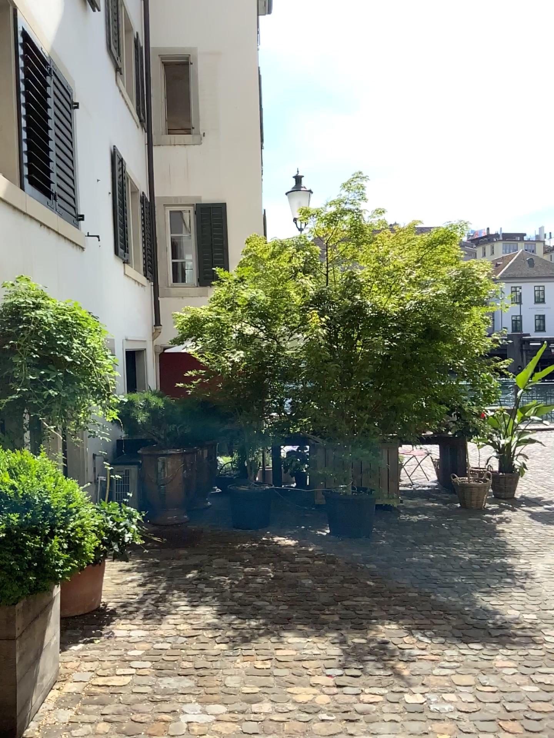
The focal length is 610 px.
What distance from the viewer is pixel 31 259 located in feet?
15.6

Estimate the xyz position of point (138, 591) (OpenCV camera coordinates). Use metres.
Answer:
(-0.96, 1.54, 4.22)

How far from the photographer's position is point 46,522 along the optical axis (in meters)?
2.55

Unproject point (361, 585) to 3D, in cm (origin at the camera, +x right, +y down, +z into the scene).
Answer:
(58, 154, 434)

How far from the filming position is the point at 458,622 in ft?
12.0

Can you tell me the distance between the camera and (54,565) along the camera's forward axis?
8.43 ft

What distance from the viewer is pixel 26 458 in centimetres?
270

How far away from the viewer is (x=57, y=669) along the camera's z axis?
2.99 meters

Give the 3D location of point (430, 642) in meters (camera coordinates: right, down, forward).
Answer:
(0.84, 1.52, 3.38)

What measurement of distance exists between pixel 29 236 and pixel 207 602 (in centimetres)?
302

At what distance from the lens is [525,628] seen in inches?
142

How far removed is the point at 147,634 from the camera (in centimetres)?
347

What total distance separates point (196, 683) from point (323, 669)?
2.08ft

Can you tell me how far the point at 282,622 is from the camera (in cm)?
365
